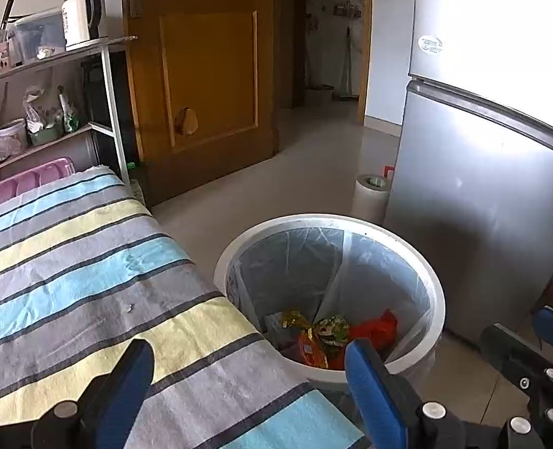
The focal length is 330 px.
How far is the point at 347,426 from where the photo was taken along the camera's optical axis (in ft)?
0.525

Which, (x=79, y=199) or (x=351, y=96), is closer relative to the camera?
(x=79, y=199)

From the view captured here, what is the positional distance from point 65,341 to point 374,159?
1.945m

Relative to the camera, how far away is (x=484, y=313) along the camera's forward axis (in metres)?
0.704

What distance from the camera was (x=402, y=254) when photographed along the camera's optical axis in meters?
0.376

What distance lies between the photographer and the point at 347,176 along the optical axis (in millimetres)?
1676

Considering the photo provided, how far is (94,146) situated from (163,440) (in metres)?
1.412

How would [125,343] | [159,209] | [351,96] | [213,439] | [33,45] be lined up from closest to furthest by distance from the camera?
[213,439]
[125,343]
[33,45]
[159,209]
[351,96]

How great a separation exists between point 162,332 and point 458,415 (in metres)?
0.758

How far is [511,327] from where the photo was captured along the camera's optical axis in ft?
2.137

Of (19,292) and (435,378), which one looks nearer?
(19,292)

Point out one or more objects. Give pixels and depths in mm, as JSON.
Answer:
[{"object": "wooden door", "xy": [210, 34], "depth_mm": 1199}, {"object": "silver fridge", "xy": [509, 130], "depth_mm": 527}, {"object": "white trash bin", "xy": [423, 274], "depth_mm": 340}, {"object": "striped cloth", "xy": [40, 296], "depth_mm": 227}, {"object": "metal shelf", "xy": [111, 97], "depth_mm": 921}, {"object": "paper roll", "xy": [371, 194], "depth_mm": 992}]

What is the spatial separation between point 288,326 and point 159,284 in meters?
0.227

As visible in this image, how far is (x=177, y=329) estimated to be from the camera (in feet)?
0.700

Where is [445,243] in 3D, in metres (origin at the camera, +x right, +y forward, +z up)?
(0.417, 0.733, -0.038)

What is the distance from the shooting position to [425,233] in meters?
0.766

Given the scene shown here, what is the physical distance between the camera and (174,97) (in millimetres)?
1216

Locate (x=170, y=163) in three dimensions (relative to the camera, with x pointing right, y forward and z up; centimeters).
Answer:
(-44.4, 133.0, 26.7)
